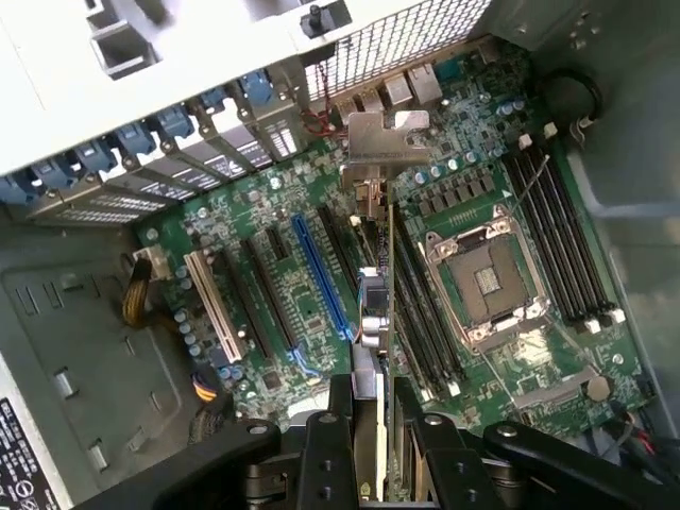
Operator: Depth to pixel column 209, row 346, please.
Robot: 31.6 cm.
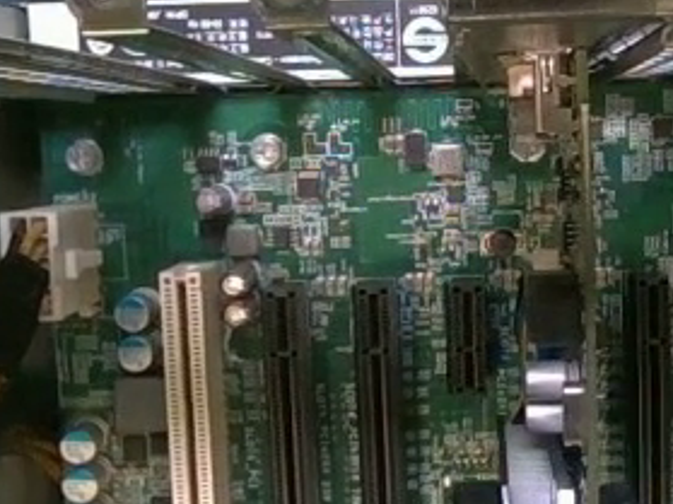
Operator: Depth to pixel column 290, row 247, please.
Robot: 22.0 cm.
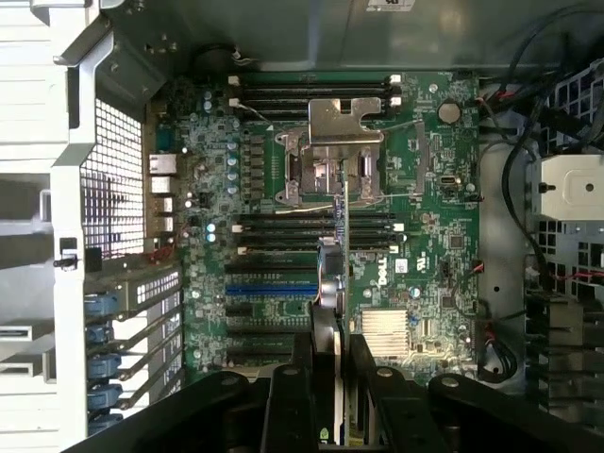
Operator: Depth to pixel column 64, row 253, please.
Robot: 20.7 cm.
